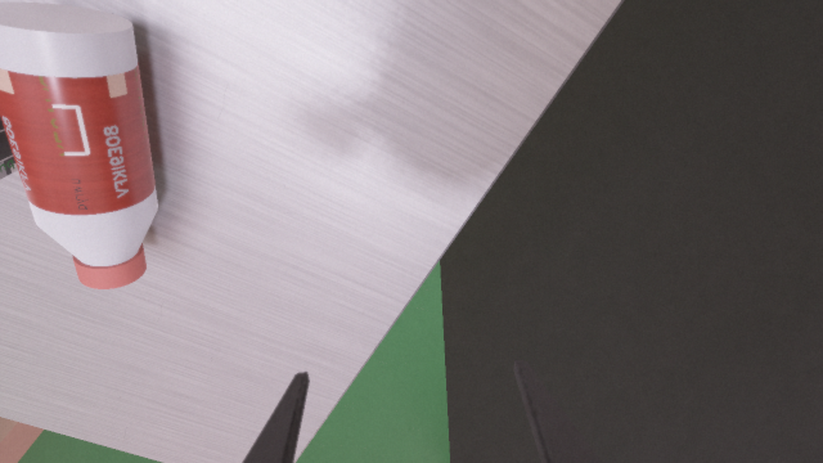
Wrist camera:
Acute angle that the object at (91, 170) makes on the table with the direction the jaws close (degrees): 77
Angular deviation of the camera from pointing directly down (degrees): 32
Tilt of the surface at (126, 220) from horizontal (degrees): 58
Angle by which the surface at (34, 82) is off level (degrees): 11
